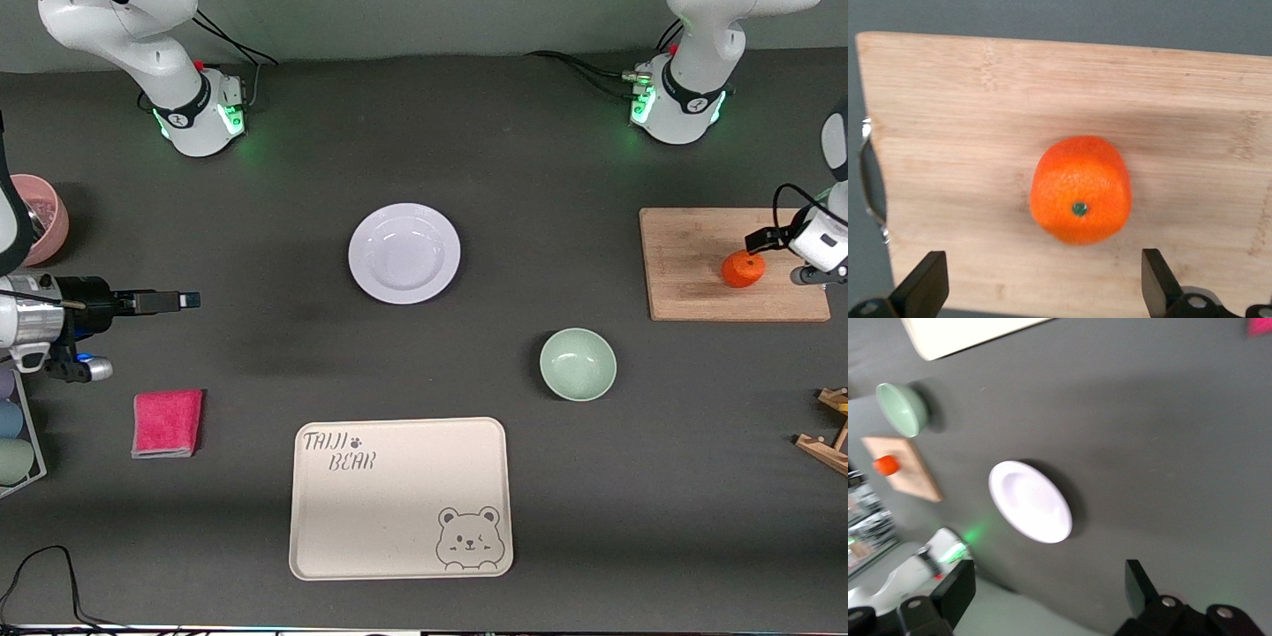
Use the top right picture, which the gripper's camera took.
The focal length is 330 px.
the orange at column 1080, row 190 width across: 0.062 m
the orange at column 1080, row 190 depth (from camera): 0.197 m
